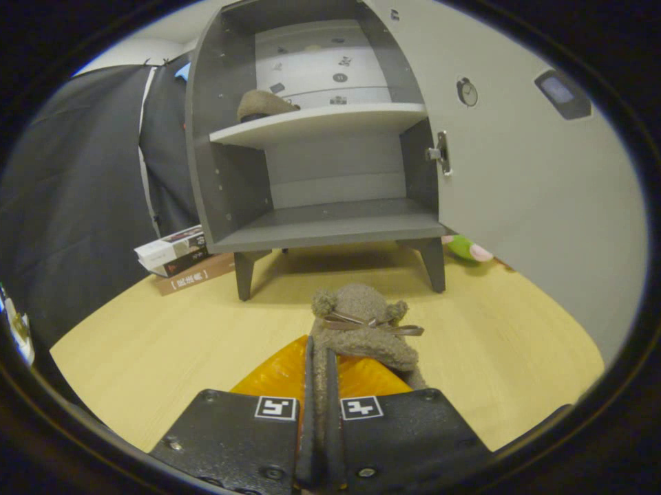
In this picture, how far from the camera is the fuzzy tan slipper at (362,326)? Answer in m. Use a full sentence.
The fuzzy tan slipper at (362,326) sits 0.128 m from the camera.

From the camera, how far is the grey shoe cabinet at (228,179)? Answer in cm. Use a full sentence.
The range from the camera to the grey shoe cabinet at (228,179) is 34.3 cm.

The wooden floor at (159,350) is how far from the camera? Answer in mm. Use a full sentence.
The wooden floor at (159,350) is at a depth of 218 mm.

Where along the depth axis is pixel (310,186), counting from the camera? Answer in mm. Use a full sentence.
From the viewpoint of this photo, pixel (310,186) is 540 mm away.

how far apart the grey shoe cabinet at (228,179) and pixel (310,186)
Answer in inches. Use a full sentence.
The vector from the grey shoe cabinet at (228,179) to pixel (310,186) has a length of 9.3 in.

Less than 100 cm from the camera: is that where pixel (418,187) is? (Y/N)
Y

